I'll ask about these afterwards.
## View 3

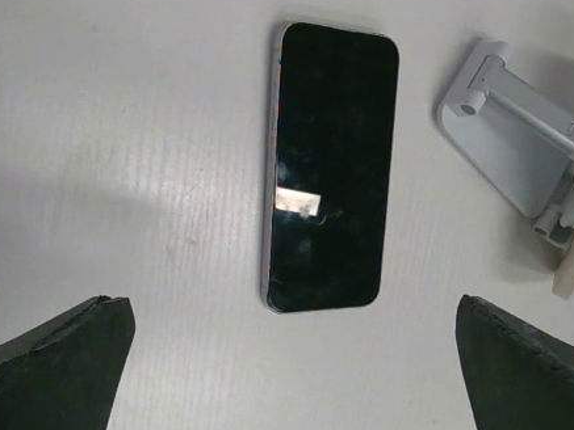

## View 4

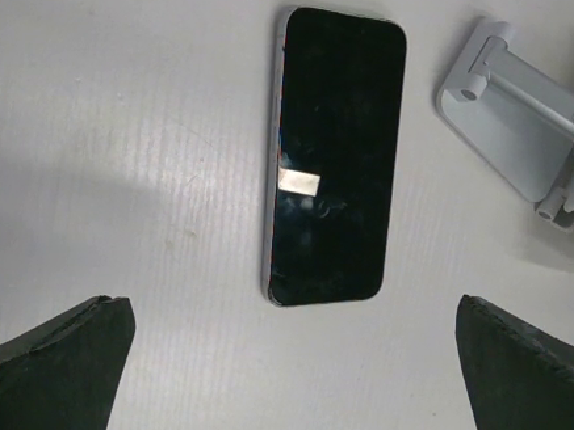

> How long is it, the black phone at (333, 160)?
I'd say 14.3 cm.
